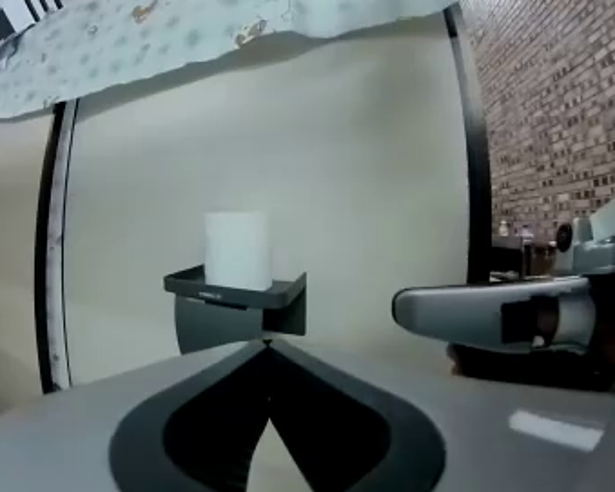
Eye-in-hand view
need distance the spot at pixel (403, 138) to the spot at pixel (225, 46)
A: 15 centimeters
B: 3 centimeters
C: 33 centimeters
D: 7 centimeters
C
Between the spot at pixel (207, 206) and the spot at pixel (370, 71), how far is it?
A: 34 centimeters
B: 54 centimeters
A
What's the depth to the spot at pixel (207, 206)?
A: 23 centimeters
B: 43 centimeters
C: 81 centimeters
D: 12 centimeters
B
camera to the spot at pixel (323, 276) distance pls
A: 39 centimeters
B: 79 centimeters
A
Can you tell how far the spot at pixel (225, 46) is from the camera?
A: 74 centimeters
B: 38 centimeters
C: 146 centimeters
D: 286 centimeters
B
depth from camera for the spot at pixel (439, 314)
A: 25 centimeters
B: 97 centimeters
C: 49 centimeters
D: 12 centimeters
D
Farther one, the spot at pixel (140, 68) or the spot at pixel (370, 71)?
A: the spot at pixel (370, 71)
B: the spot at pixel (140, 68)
B
